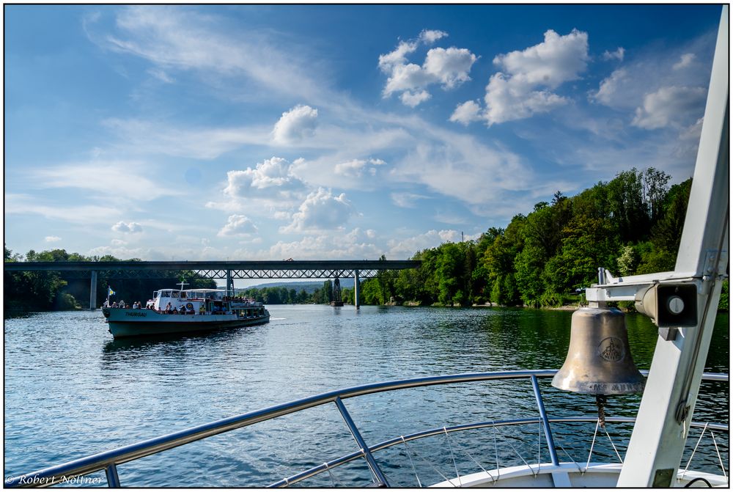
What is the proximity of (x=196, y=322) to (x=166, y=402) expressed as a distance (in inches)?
1276

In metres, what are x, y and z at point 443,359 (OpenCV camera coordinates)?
(4.14, 6.09, 28.61)

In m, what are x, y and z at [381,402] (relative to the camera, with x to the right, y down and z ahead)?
(0.49, 5.17, 17.58)

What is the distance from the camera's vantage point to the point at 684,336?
7.55 ft

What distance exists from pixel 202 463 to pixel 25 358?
24.2m

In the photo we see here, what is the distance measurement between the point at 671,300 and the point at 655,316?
0.29 feet

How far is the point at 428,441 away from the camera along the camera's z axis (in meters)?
13.5

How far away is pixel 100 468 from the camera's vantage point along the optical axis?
2.05 metres

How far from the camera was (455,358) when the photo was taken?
28.8 meters

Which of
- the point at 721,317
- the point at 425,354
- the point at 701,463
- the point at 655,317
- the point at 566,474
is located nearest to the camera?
the point at 655,317

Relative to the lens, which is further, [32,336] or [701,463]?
[32,336]

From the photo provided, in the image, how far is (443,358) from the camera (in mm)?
28922

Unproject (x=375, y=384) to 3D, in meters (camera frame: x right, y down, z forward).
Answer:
(0.06, 0.85, 3.27)

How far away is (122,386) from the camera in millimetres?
22812

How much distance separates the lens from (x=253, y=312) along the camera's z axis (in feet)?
215

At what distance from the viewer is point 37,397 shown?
2058cm

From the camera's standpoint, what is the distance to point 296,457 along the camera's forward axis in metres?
12.6

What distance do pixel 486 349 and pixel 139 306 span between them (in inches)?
1257

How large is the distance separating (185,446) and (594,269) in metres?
66.7

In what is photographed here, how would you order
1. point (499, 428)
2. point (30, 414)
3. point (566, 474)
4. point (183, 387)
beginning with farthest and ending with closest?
1. point (183, 387)
2. point (30, 414)
3. point (499, 428)
4. point (566, 474)

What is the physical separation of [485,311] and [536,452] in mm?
64598

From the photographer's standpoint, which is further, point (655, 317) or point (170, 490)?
point (170, 490)

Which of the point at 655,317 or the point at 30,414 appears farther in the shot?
the point at 30,414
